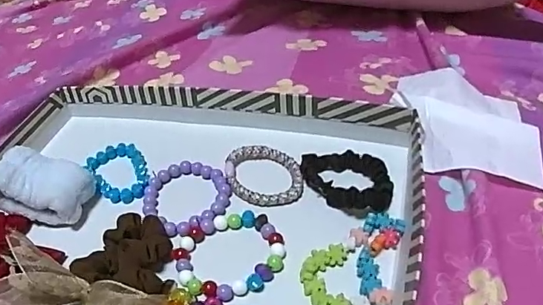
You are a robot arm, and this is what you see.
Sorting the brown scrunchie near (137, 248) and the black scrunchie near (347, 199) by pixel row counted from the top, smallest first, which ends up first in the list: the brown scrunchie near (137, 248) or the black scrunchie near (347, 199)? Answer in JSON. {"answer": "the black scrunchie"}
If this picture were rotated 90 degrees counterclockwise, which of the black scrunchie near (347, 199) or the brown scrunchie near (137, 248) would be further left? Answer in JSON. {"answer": "the black scrunchie"}
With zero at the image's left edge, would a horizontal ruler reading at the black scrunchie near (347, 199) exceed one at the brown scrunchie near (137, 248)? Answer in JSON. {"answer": "yes"}
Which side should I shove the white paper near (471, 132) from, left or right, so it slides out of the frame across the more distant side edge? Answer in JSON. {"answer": "right"}
